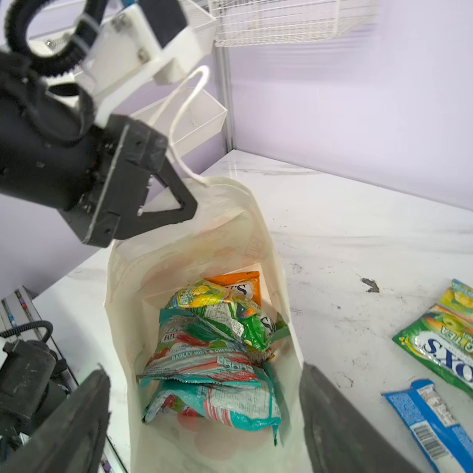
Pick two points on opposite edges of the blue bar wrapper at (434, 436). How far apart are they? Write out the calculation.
Physical size ~ 5.1 cm
Opposite edges: (420, 447), (456, 421)
Apparent size = sqrt((456 - 420)**2 + (447 - 421)**2) = 44 px
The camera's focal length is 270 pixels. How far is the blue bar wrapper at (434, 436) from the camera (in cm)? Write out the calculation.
Distance from the camera = focal length * physical size / apparent size = 270 * 5.1 / 44 = 31.3 cm
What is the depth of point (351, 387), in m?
0.358
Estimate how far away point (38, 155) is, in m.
0.133
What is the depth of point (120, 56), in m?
0.155
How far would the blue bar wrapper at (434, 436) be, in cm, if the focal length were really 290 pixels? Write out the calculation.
Distance from the camera = focal length * physical size / apparent size = 290 * 5.1 / 44 = 33.6 cm
